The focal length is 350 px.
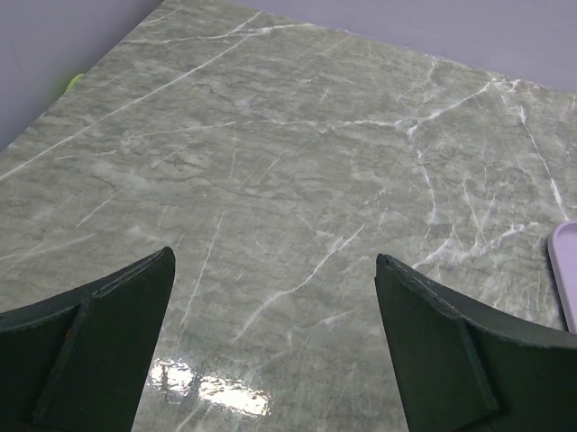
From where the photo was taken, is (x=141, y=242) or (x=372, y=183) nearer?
(x=141, y=242)

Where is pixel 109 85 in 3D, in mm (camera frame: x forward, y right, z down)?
(335, -170, -127)

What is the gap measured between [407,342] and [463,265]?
0.187 metres

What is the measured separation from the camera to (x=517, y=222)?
0.978ft

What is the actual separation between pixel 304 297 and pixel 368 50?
328 mm

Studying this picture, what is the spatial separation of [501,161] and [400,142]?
3.98 inches

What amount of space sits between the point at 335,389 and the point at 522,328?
159 mm

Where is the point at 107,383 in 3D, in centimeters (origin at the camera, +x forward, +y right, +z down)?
(9.6, -5.0, 4.6)

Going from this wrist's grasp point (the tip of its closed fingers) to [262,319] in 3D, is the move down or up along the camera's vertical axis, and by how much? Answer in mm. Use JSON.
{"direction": "down", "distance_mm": 48}

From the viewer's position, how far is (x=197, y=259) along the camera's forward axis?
24.5cm

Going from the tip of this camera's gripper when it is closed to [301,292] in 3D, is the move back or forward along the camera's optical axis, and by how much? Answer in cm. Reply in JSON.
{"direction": "forward", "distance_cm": 9.1}

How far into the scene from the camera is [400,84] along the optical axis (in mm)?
393

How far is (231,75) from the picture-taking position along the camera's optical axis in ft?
1.201

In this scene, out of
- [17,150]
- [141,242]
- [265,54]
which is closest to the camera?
[141,242]

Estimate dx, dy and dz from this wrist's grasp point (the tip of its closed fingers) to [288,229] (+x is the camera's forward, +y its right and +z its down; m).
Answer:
(0.118, 0.007, -0.009)

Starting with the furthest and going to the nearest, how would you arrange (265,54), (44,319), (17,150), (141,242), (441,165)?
(265,54) → (441,165) → (17,150) → (141,242) → (44,319)

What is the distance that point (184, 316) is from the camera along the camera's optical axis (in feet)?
0.729

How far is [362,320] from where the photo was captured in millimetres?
234

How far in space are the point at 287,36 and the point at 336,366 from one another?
0.373 m

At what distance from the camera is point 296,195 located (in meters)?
0.287

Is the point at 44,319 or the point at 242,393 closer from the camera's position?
the point at 44,319

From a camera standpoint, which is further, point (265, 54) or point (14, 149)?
point (265, 54)

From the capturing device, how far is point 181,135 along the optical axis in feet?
1.016

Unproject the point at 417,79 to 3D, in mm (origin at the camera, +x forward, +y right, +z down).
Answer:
(401, 150, -159)

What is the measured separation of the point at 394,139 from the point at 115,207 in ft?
0.829

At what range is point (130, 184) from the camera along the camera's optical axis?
27.4 centimetres

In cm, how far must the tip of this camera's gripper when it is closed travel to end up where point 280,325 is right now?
9.2
